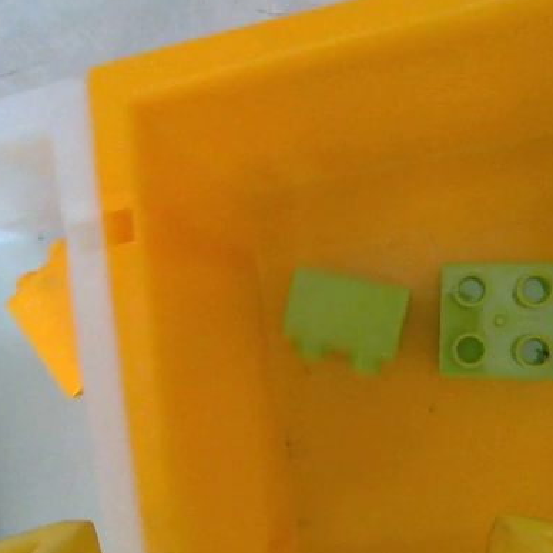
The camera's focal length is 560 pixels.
Which way should I jog the tool to line it up with the green lego at pixel (499, 307), left or right?
right
Please find the distance between the orange-yellow bin at pixel (382, 136) and the gripper's fingertips. Answer in m. Digits only.
0.103
Given the wrist camera frame, should the end effector be moved up or down to point directly at the green lego at pixel (499, 307)?
up
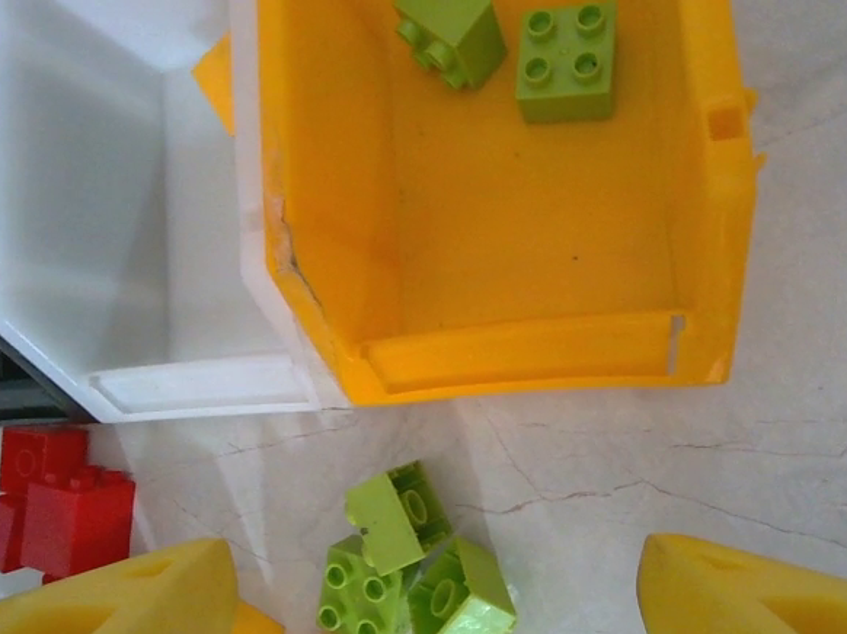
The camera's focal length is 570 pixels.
Which way should I jog the tool to line it up with the green brick at pixel (363, 602), left or right?
left
Please find the distance between the orange-yellow bin at pixel (463, 250) and the gripper's fingertips. Answer in m. Digits only.
0.146
Given the wrist camera frame, should the end effector be moved up or down to point directly at the lime green lego at pixel (453, 37)?
up
